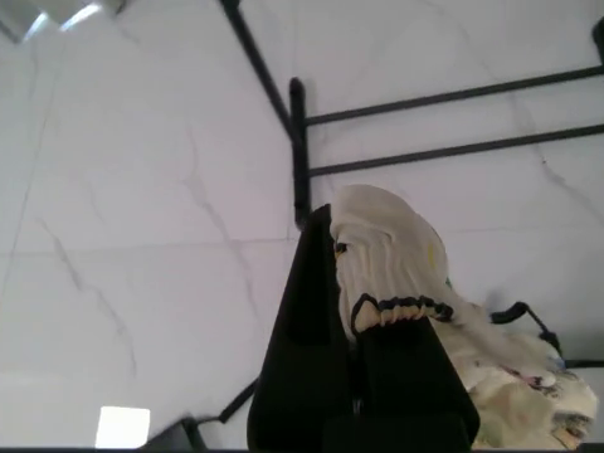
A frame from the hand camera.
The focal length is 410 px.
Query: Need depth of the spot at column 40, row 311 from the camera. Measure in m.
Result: 1.031 m
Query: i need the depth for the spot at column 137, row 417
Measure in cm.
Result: 88.8 cm
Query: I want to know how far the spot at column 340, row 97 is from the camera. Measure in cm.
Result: 103.2 cm
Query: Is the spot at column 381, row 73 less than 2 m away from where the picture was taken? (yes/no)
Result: yes
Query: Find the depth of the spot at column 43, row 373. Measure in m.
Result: 0.973 m
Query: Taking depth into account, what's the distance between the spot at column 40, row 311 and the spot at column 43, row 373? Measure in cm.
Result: 15.5 cm
